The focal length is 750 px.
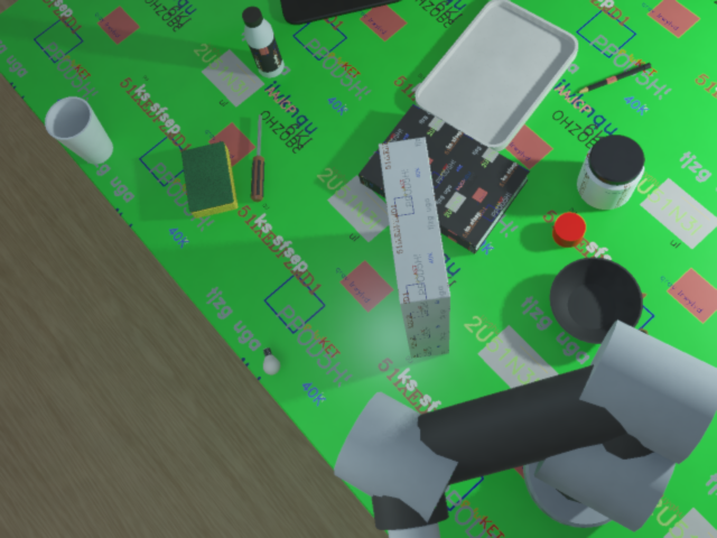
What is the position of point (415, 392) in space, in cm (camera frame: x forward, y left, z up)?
(106.2, -8.0, -17.4)

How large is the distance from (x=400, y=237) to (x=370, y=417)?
20.1 centimetres

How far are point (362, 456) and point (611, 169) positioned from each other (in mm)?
534

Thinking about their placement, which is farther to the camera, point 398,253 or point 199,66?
point 199,66

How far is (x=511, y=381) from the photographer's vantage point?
1.052 metres

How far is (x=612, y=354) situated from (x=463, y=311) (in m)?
0.355

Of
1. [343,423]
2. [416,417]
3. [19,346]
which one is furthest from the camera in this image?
[19,346]

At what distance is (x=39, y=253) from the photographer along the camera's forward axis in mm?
1993

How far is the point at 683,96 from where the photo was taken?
1.166 m

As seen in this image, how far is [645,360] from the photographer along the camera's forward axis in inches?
29.48

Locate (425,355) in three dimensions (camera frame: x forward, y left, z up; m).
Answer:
(1.071, -0.095, -0.123)

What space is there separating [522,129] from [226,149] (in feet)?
1.538

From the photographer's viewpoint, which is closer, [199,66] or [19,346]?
[199,66]

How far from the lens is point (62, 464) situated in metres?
1.801

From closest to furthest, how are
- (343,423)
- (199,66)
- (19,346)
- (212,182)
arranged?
(343,423) → (212,182) → (199,66) → (19,346)

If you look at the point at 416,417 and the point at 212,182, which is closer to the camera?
the point at 416,417

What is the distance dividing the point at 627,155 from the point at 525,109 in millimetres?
203

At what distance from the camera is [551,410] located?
77.5 cm

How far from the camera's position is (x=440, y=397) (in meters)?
1.056

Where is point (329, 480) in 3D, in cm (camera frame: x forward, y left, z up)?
(172.2, 6.5, -48.2)

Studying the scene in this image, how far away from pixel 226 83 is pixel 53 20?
36.2cm

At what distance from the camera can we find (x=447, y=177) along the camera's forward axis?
113.1cm

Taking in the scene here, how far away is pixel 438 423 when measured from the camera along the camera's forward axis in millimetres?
813
